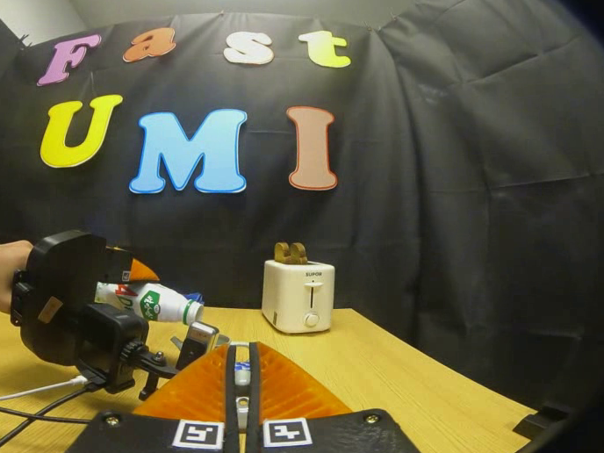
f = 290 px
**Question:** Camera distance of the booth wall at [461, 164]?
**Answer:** Measured from the camera, the booth wall at [461, 164] is 65.7 centimeters away.

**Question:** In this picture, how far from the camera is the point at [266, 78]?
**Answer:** From where the picture was taken, the point at [266, 78] is about 84.1 centimeters away.

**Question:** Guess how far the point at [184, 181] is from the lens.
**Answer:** From where the picture was taken, the point at [184, 181] is about 74.1 centimeters away.

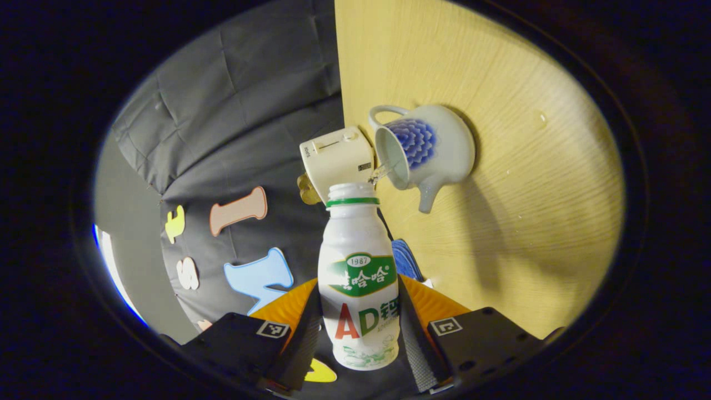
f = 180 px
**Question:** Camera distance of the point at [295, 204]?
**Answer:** Measured from the camera, the point at [295, 204] is 60.7 centimeters away.

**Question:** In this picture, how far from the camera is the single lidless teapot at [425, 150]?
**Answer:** From where the picture was taken, the single lidless teapot at [425, 150] is about 10.2 centimeters away.

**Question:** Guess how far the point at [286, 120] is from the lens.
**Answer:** From where the picture was taken, the point at [286, 120] is about 58.1 centimeters away.

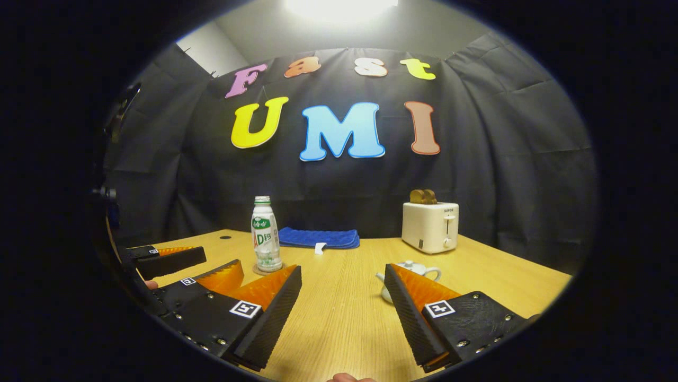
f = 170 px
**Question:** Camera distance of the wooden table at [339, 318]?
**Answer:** Measured from the camera, the wooden table at [339, 318] is 18.8 centimeters away.

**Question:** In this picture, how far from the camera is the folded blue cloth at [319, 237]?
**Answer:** From where the picture was taken, the folded blue cloth at [319, 237] is about 62.3 centimeters away.

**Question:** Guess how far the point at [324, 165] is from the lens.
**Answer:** From where the picture was taken, the point at [324, 165] is about 68.2 centimeters away.

